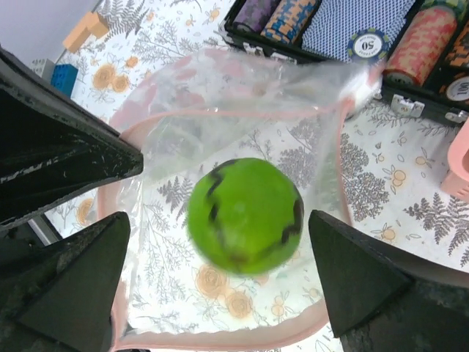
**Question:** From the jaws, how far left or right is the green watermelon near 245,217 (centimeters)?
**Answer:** 1.6 centimeters to the right

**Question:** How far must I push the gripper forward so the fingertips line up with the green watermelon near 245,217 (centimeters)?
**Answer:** 1.8 centimeters

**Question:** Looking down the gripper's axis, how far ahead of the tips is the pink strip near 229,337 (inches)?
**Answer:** 0.2 inches

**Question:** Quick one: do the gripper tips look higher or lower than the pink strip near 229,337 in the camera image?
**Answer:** Higher

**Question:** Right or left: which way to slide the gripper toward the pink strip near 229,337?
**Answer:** Right

